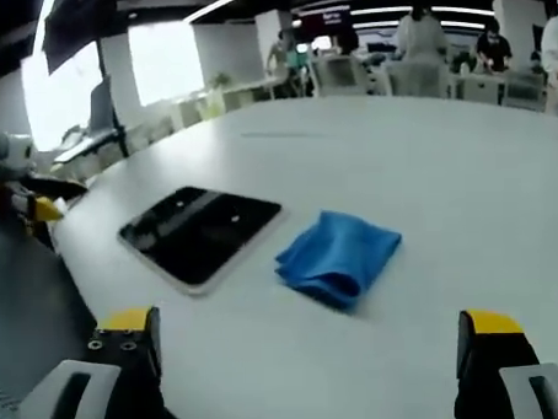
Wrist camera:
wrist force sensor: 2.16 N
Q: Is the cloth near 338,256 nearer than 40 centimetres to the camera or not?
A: yes
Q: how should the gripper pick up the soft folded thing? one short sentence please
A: pinch a raised fold gently and lift it straight up.
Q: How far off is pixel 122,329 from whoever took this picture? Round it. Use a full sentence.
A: The camera sees pixel 122,329 at a depth of 8 centimetres.
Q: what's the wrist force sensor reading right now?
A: 2.16 N
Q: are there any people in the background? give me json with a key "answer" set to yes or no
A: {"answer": "yes"}
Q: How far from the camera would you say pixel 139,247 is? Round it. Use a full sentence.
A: Pixel 139,247 sits 31 centimetres from the camera.
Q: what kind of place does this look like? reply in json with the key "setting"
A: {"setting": "an open office or workspace"}
